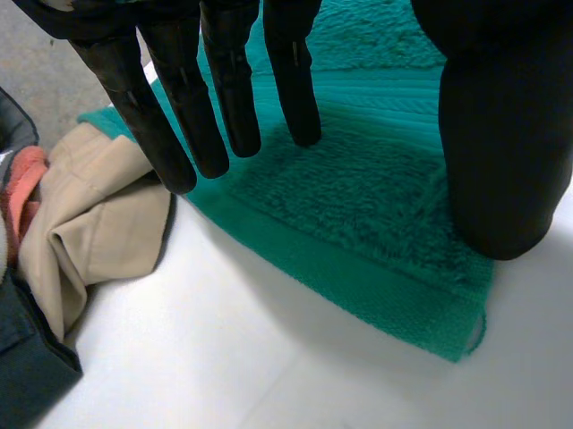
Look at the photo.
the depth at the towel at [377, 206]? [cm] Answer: ~13.0 cm.
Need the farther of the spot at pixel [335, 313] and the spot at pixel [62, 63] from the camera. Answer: The spot at pixel [62, 63].
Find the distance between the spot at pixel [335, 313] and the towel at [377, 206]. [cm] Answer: ~4.2 cm.
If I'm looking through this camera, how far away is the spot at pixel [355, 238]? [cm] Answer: ~12.7 cm.
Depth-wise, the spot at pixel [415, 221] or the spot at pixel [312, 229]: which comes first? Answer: The spot at pixel [415, 221].
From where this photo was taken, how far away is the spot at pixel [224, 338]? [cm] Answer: ~13.9 cm.
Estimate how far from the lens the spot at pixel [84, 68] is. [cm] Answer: ~49.7 cm.
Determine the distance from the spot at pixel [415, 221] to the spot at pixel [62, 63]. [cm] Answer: ~54.9 cm.
